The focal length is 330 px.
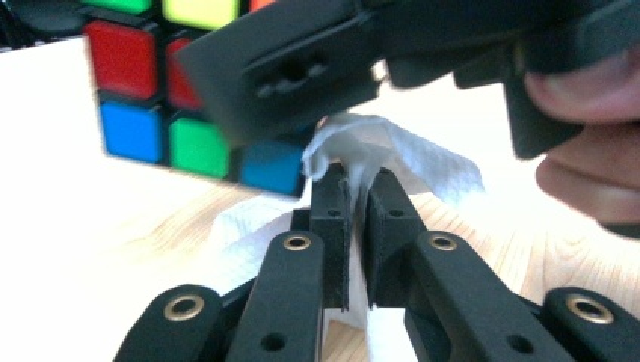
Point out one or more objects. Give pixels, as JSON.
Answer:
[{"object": "wipe", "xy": [393, 151]}]

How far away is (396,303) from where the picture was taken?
3.74 inches

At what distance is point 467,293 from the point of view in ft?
0.219

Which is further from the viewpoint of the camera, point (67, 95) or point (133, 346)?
point (67, 95)

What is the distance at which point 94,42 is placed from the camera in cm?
6.1

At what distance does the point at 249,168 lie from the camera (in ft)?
0.237

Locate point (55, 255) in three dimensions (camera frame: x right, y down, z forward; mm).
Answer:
(-133, 37, 163)

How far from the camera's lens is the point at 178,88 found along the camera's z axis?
6.4 centimetres

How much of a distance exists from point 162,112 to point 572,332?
91mm

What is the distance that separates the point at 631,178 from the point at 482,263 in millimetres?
38

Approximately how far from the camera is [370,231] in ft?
0.333

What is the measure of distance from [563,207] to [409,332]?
19.7 centimetres

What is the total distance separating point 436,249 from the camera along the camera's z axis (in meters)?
0.082

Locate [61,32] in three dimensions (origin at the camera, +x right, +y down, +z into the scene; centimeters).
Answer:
(-64.2, -37.0, 80.6)

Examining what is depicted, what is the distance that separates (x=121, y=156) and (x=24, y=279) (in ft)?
0.437

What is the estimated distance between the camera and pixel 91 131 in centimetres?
23.8

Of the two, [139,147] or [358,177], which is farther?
[358,177]
